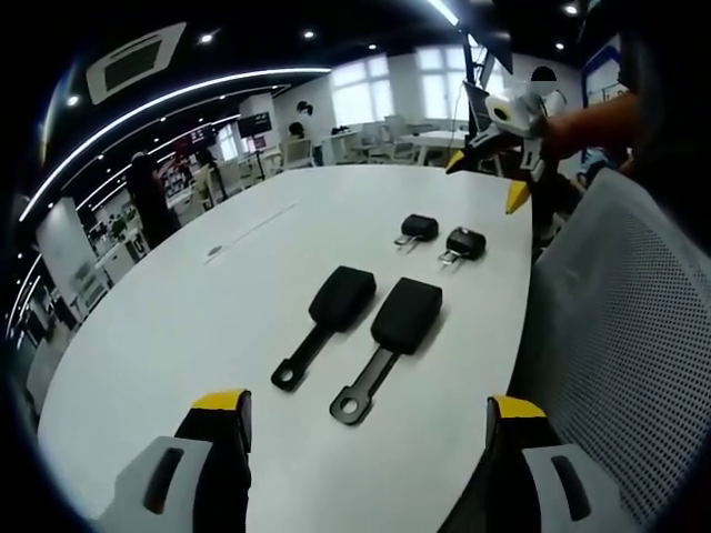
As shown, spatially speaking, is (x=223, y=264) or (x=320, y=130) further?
(x=320, y=130)

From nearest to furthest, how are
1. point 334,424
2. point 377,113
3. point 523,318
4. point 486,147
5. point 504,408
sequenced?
point 504,408 < point 334,424 < point 523,318 < point 486,147 < point 377,113

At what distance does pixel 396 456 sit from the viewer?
5.66 inches

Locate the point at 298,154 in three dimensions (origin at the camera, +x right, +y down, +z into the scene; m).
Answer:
(-1.061, -2.018, 3.243)

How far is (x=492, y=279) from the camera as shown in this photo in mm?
272

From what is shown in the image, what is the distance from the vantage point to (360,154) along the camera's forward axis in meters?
3.580

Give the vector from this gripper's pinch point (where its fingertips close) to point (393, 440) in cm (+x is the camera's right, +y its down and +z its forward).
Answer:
(1.9, 6.6, 3.9)

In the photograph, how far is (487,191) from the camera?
49.7cm

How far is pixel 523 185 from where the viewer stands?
0.814 feet

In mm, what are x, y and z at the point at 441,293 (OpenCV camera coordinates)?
(77, 12, 229)

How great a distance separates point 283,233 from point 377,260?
0.731 feet

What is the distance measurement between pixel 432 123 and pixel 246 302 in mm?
4436

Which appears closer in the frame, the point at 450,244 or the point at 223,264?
the point at 450,244

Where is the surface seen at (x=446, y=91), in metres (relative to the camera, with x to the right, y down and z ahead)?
(1.407, -3.329, 2.938)

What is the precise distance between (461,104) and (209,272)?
14.535ft

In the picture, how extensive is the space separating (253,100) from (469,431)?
22.190 ft

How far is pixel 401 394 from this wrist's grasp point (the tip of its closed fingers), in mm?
84

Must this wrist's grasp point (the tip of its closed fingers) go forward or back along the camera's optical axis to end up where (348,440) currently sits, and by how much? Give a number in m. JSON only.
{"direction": "forward", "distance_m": 0.044}

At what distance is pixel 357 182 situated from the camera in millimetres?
637

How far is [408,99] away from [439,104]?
0.595 m

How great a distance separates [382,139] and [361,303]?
3.768 meters

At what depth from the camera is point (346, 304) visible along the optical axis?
9.57 inches

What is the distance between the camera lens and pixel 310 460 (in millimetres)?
147

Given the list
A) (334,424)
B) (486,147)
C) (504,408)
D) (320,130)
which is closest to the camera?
(504,408)

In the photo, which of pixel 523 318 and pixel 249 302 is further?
pixel 249 302

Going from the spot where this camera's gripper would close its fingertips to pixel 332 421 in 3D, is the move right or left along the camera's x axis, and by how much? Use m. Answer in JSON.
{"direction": "left", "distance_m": 0.031}

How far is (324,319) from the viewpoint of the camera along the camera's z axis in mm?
240
